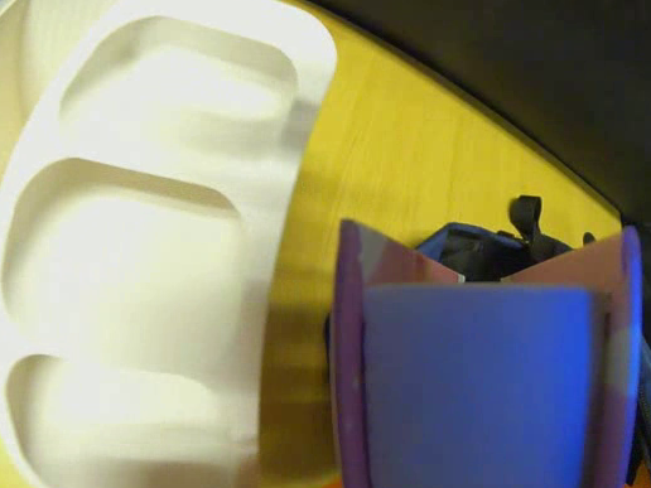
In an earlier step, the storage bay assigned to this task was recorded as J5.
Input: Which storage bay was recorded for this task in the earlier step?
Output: The storage bay recorded in the earlier step was J5.
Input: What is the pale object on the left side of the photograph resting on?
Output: It is resting on a yellow surface with a wood-like grain.
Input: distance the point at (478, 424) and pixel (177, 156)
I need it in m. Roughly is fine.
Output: 0.13m
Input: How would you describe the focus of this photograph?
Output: Soft and somewhat blurry.
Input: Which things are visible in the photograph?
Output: A white tray with compartments, a yellow wood-like surface, a gripper with pinkish-purple sides, a dark object behind it and a black area at the upper right are visible.
